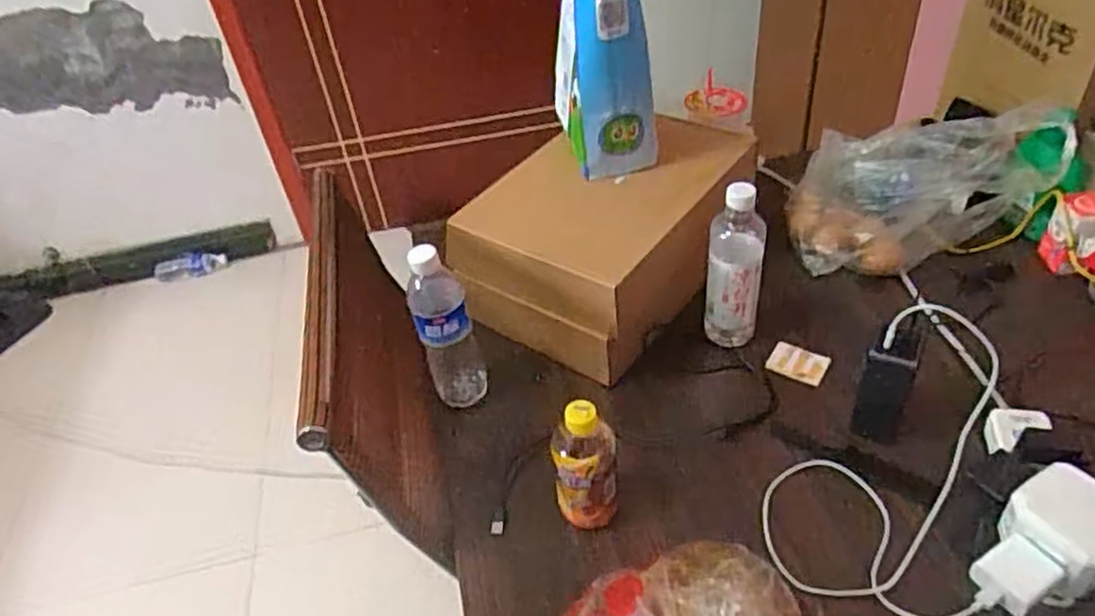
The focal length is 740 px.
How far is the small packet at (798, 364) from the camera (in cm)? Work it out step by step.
Edge pixels: (769, 355), (825, 374)
Real size ≈ 7.4 cm
Size in the image = √((825 − 769)² + (374 − 355)²) = 59 px
Depth = focal length × real size / size in the image = 740 × 7.4 / 59 = 92.8 cm
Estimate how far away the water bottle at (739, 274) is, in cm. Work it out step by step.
Edge pixels: (741, 180), (730, 348)
Real size ≈ 20.4 cm
Size in the image = √((741 − 730)² + (348 − 180)²) = 168 px
Depth = focal length × real size / size in the image = 740 × 20.4 / 168 = 89.9 cm
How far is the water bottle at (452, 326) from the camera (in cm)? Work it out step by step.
Edge pixels: (418, 244), (470, 407)
Real size ≈ 20.1 cm
Size in the image = √((470 − 418)² + (407 − 244)²) = 171 px
Depth = focal length × real size / size in the image = 740 × 20.1 / 171 = 87.0 cm
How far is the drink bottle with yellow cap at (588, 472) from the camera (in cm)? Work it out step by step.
Edge pixels: (581, 398), (585, 529)
Real size ≈ 13.3 cm
Size in the image = √((585 − 581)² + (529 − 398)²) = 131 px
Depth = focal length × real size / size in the image = 740 × 13.3 / 131 = 75.1 cm
